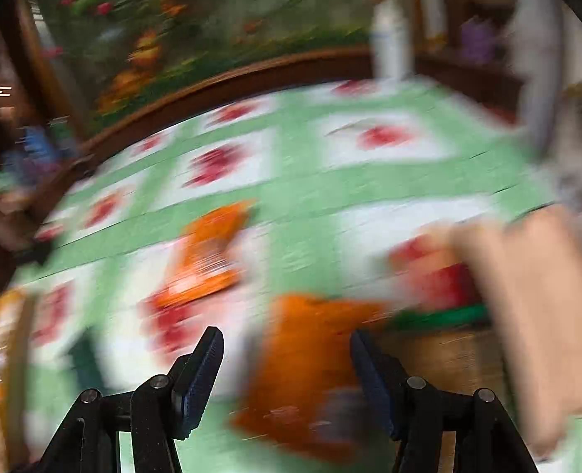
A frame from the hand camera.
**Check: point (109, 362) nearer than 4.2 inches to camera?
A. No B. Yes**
A

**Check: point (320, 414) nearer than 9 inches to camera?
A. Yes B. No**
A

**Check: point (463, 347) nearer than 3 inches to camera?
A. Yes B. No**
B

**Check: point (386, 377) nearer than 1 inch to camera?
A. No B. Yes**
A

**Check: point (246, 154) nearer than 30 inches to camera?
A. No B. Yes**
B

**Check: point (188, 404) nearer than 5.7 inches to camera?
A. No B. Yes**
B

